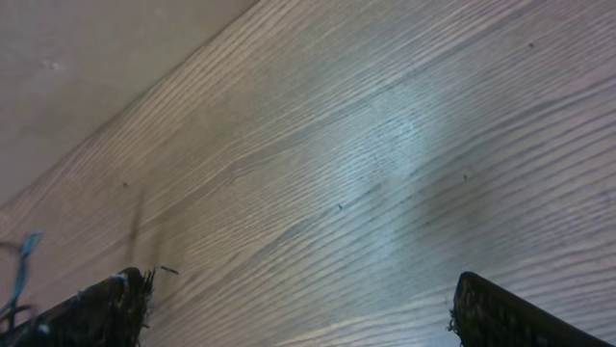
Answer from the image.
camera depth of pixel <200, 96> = 404 millimetres.
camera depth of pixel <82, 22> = 297 millimetres.
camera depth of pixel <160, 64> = 398 millimetres.
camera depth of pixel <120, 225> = 462 millimetres.
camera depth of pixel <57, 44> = 308 millimetres.
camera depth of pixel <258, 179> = 379 millimetres.
